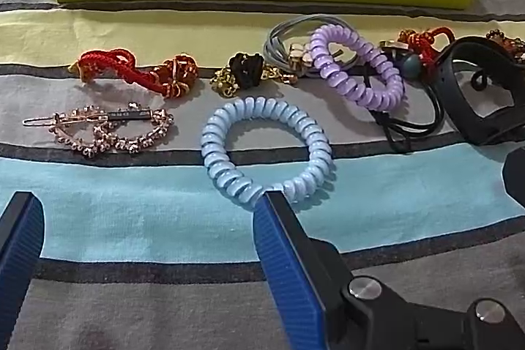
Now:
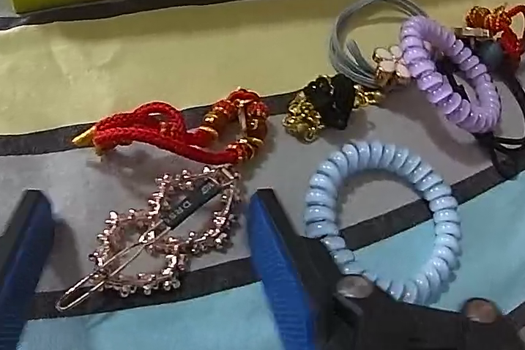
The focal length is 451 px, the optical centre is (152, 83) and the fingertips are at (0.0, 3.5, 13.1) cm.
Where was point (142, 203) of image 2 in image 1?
[94, 107]
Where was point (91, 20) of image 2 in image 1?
[103, 11]
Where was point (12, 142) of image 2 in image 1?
[33, 69]
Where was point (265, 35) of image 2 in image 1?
[219, 32]
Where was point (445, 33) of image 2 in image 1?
[363, 42]
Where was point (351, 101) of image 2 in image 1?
[260, 72]
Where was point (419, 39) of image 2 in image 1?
[324, 36]
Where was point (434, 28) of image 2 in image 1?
[350, 35]
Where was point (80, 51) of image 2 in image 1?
[90, 26]
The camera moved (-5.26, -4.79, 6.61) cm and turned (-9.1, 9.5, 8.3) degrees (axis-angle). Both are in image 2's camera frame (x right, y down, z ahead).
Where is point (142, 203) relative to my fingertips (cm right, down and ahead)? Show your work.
In image 1: (94, 107)
Lens distortion: small
With the camera's turn undone = (94, 107) rotated by (9.1, -9.5, -8.3) degrees = (14, 49)
Parallax in y = 49 - 203 = -154 px
Pixels from centre = 49 - 83 = -34 px
Depth = (focal length * move down - pixels from centre * move ahead) / parallax = (451 * (-4.79) - (-34) * 6.61) / (-154) = (-2160.29 - (-224.74)) / (-154) = -1935.55 / (-154) = 12.6 cm
Right of the camera = (x - centre x) * depth / focal length = (142 - 152) * 12.6 / 451 = -0.3 cm
Down from the camera = (y - centre y) * depth / focal length = (203 - 83) * 12.6 / 451 = 3.4 cm
From the fingertips = (right, down, depth) - fingertips = (-0.3, 3.4, 12.6) - (0.0, 3.5, 13.1) = (-0.3, -0.1, -0.5) cm
Would closing now pinch that exact spot? yes
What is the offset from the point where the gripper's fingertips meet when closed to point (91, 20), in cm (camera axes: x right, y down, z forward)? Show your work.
In image 1: (103, 11)
Lens distortion: small
With the camera's turn undone = (103, 11) rotated by (9.1, -9.5, -8.3) degrees = (6, -55)
Parallax in x = 6 - 91 = -85 px
Pixels from centre = 6 - 152 = -146 px
Depth = (focal length * move right - pixels from centre * move ahead) / parallax = (451 * (-5.26) - (-146) * 6.61) / (-85) = (-2372.26 - (-965.06)) / (-85) = -1407.2 / (-85) = 16.6 cm
Right of the camera = (x - centre x) * depth / focal length = (91 - 152) * 16.6 / 451 = -2.2 cm
Down from the camera = (y - centre y) * depth / focal length = (20 - 83) * 16.6 / 451 = -2.3 cm
From the fingertips = (right, down, depth) - fingertips = (-2.2, -2.3, 16.6) - (0.0, 3.5, 13.1) = (-2.2, -5.8, 3.5) cm
Would closing now pinch that exact spot? no
